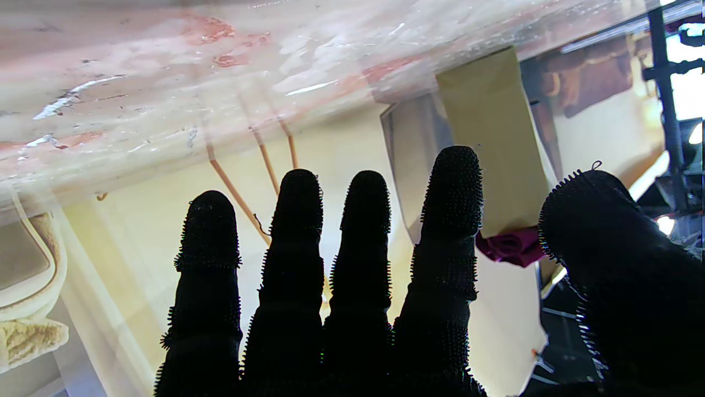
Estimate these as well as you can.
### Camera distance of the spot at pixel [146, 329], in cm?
About 49.2 centimetres.

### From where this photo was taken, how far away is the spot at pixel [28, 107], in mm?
About 100 millimetres.

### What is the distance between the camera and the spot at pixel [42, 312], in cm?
Approximately 42.8 centimetres.

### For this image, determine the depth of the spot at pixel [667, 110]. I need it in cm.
It's 99.7 centimetres away.

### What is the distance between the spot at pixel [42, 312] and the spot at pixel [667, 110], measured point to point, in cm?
Around 169.4 centimetres, point to point.

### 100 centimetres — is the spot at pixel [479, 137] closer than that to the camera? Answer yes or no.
Yes

